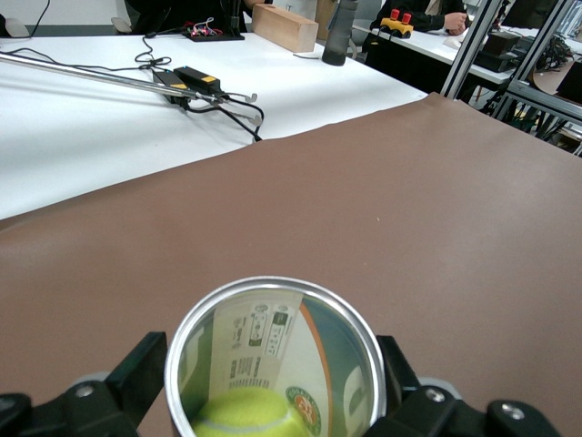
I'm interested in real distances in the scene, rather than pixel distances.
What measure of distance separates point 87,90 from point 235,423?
73.7cm

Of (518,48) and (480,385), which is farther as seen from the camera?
(518,48)

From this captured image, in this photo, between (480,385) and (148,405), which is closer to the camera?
(148,405)

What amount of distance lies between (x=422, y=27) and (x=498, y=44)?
1.723 ft

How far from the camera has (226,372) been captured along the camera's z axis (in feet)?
0.57

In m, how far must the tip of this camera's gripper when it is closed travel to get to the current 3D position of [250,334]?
0.01

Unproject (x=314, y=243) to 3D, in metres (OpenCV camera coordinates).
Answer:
(0.027, 0.028, 0.472)

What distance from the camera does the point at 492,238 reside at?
0.56 m

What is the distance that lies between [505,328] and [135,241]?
1.484ft

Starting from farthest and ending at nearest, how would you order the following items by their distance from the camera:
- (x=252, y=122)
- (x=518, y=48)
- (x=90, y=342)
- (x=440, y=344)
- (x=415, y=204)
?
(x=518, y=48), (x=252, y=122), (x=415, y=204), (x=440, y=344), (x=90, y=342)

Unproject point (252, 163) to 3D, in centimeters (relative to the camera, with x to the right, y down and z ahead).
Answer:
(-6.9, -9.8, 58.9)

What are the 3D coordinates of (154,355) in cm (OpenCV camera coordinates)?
(-5.5, 5.2, 13.7)

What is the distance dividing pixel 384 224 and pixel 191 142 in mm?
358

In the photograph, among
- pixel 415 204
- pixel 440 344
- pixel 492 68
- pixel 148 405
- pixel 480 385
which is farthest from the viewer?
pixel 492 68

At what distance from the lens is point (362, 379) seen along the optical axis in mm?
142

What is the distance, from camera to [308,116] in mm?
792

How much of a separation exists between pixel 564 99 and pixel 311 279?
150.0 centimetres

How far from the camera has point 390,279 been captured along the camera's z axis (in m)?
0.45

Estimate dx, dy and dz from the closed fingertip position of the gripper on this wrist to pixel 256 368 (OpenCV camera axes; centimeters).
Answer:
(-0.8, 1.2, 1.5)

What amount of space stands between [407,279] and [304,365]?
314 millimetres

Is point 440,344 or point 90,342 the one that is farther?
point 440,344

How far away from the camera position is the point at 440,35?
191.2 centimetres

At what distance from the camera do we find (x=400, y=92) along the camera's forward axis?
1046 mm

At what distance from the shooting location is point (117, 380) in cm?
11.5

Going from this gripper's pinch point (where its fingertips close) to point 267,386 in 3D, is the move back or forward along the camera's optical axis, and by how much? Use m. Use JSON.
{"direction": "forward", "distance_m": 0.022}

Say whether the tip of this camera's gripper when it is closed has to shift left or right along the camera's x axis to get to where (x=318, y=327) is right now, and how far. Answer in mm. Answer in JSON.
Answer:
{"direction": "right", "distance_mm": 22}

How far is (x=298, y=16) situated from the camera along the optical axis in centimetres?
117.1
